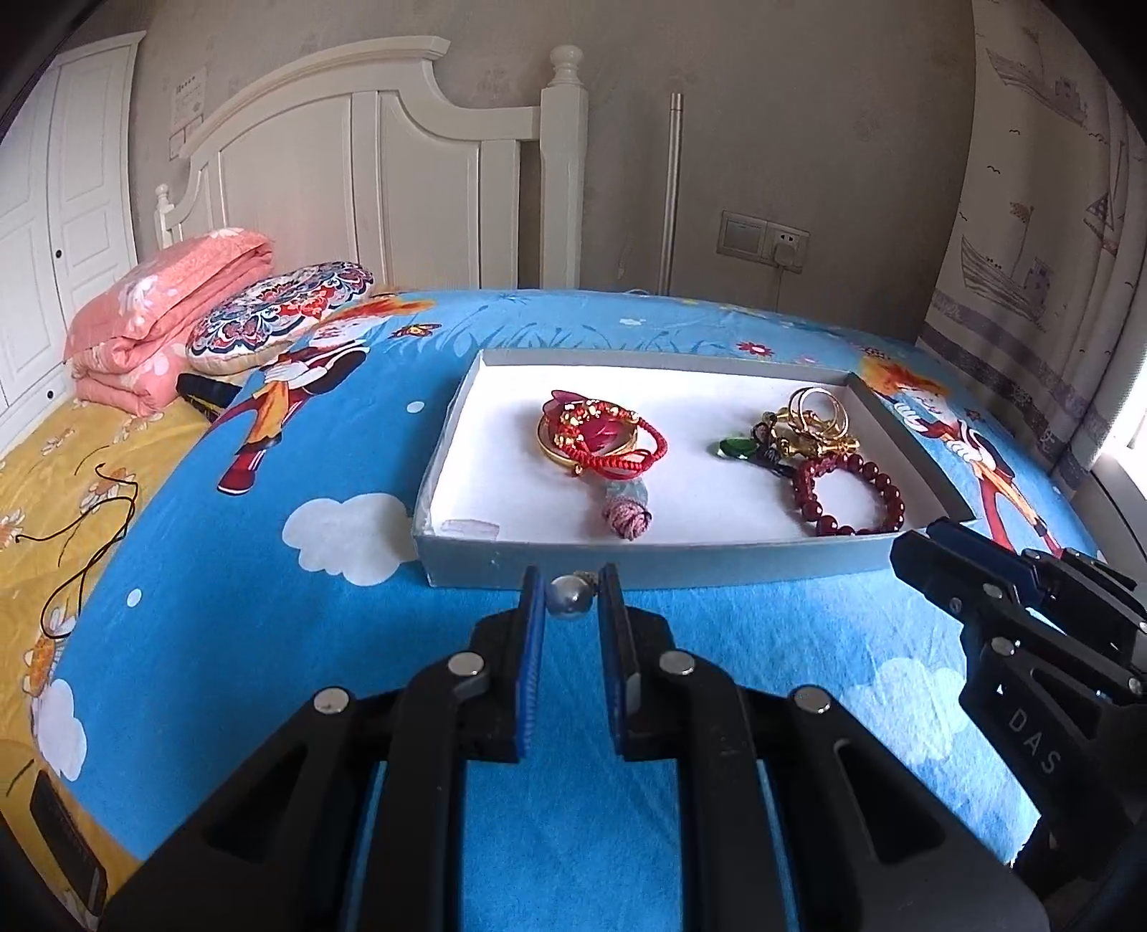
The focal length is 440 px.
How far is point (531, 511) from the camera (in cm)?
21.6
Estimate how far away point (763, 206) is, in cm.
66.6
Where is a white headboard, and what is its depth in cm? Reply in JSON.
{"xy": [373, 165], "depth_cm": 72.1}
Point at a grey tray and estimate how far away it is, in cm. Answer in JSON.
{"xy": [646, 556], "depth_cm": 16.5}
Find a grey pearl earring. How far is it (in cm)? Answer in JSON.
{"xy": [567, 596], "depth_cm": 12.2}
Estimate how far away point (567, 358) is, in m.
0.30
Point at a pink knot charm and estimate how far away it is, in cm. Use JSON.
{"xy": [628, 517], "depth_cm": 19.0}
